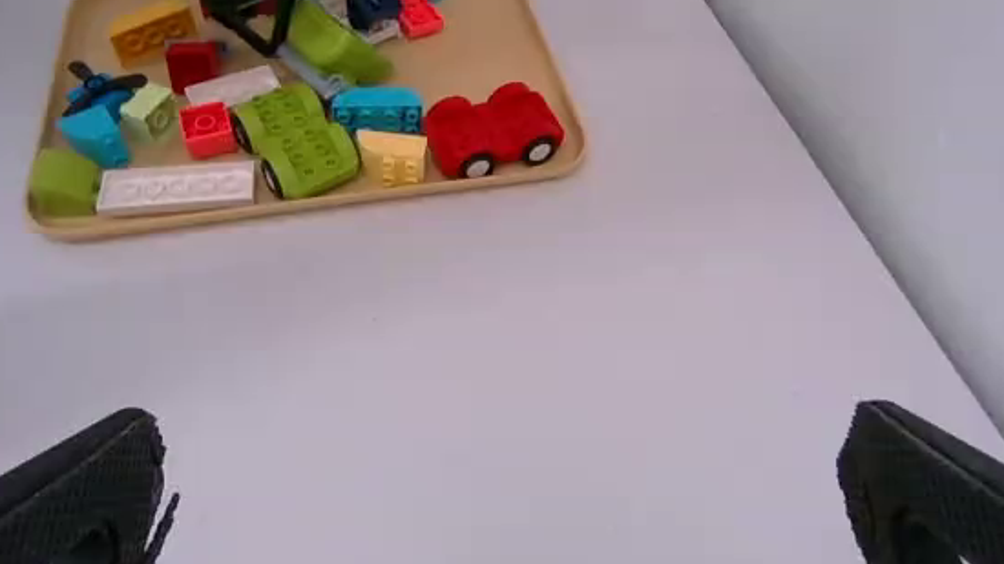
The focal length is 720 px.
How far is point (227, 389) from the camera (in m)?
0.400
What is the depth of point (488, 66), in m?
0.589
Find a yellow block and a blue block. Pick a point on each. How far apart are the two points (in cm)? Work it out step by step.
Yellow block: pixel (393, 157), depth ≈ 47.8 cm
Blue block: pixel (92, 134), depth ≈ 46.4 cm
Difference in the image plane ≈ 19.6 cm
Depth difference = 47.8 − 46.4 = 1.4 cm
Distance = √(difference in the image plane² + depth difference²) = √(19.6² + 1.4²) = 19.6 cm
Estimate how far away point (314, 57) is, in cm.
51.1
